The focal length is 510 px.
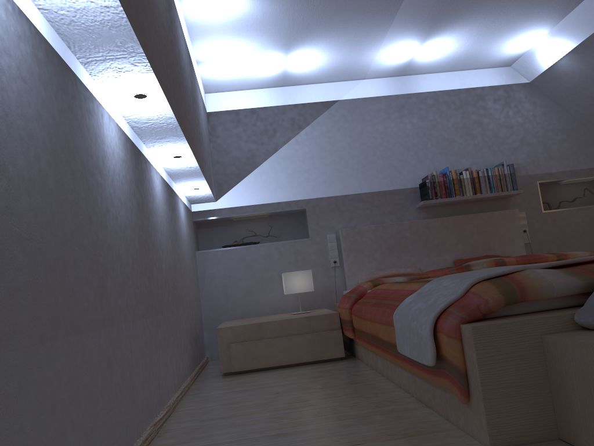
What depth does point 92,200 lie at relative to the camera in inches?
67.2

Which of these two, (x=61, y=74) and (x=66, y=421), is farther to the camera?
(x=61, y=74)

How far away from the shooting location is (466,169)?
4641 millimetres

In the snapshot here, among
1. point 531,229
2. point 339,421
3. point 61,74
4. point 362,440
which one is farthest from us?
point 531,229

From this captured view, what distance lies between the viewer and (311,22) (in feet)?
12.0

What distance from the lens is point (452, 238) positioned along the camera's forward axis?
15.1 feet

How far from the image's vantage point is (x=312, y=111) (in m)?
4.76

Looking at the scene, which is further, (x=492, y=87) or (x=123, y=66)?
(x=492, y=87)

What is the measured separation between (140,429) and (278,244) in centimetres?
270

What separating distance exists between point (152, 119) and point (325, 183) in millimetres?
2506

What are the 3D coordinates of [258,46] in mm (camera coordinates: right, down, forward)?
(-294, -1346, 3921)

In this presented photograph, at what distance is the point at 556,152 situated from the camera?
488 cm

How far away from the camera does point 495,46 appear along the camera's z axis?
4454 millimetres

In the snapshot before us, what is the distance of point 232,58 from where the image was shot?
4.08 m

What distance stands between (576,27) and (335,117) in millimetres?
2068

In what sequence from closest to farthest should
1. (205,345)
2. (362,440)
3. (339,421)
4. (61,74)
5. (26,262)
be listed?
(26,262) → (61,74) → (362,440) → (339,421) → (205,345)

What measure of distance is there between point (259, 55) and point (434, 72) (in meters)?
1.79

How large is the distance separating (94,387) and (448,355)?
3.59ft

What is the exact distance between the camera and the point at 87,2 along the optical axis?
141cm

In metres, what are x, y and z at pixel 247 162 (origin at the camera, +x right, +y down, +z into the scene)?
(-0.44, -0.54, 4.66)

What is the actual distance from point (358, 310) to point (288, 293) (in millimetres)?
969

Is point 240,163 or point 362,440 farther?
point 240,163

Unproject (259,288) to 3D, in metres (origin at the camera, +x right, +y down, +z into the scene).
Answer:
(-0.33, 0.57, 4.51)
